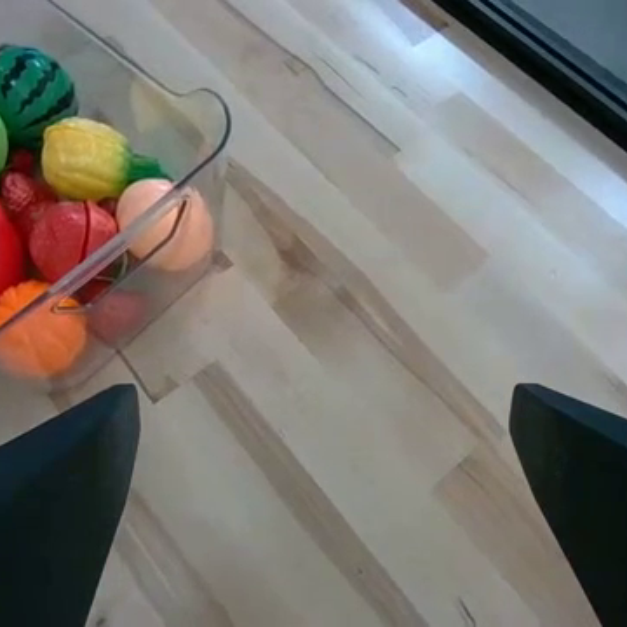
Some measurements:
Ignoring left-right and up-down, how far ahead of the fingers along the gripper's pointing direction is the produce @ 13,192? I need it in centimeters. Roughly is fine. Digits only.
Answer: 24
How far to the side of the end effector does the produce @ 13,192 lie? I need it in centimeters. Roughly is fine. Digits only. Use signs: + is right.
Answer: -17
